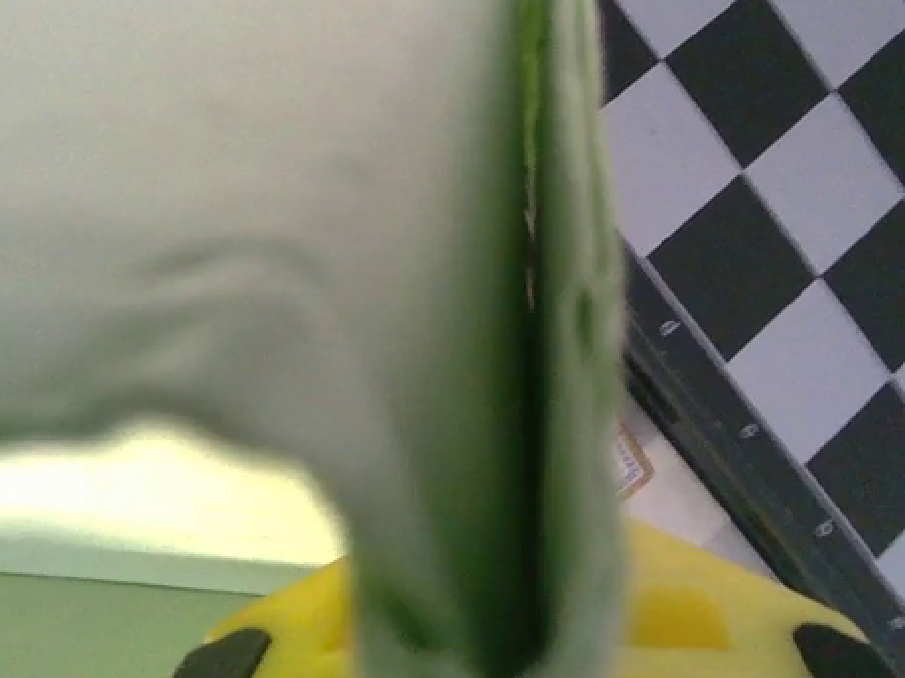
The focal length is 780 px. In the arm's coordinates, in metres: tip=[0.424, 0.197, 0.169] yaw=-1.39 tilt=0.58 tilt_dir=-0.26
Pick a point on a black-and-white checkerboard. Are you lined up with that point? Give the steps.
Black-and-white checkerboard: at (821, 170)
Spot straight below the gripper: (410, 415)
Offset right in the image ≈ 0.122 m
Offset up in the image ≈ 0.066 m
Image right, in the arm's axes = (cos(yaw), sin(yaw)) = (cos(-1.39), sin(-1.39)) = (0.180, -0.984)
Image up, in the arm's axes = (-sin(yaw), cos(yaw)) = (0.984, 0.180)
Move = offset right × image right + offset up × image up = 0.122 × (0.180, -0.984) + 0.066 × (0.984, 0.180) = (0.087, -0.108) m
New position = tip + move = (0.424, 0.197) + (0.087, -0.108) = (0.511, 0.089) m
Length of the move = √(0.087² + (-0.108)²) = 0.139 m
Lined up (within 0.02 m)? 0.139 ≥ 0.02, so no
